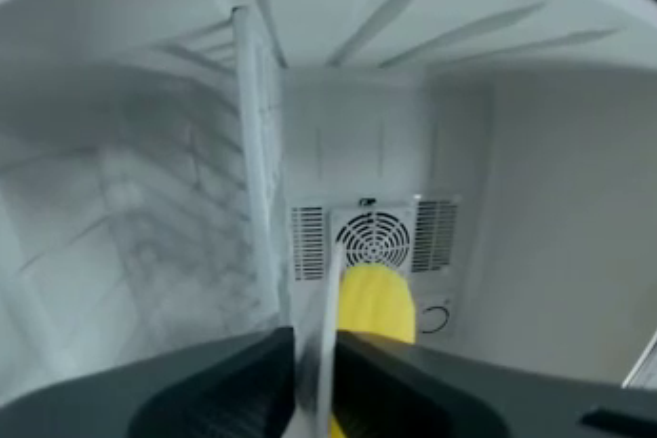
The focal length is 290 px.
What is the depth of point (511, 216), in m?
0.26
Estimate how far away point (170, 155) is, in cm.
25.6
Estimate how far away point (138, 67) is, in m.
0.14
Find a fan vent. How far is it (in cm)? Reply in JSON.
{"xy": [435, 216], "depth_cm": 29.6}
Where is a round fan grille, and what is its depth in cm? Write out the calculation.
Position in the image: (372, 238)
Edges: (338, 239), (408, 239)
Size in the image = 408 - 338 = 70 px
Physical size ≈ 7.5 cm
Distance from the camera = focal length · physical size / size in the image = 290 · 7.5 / 70 = 31.1 cm
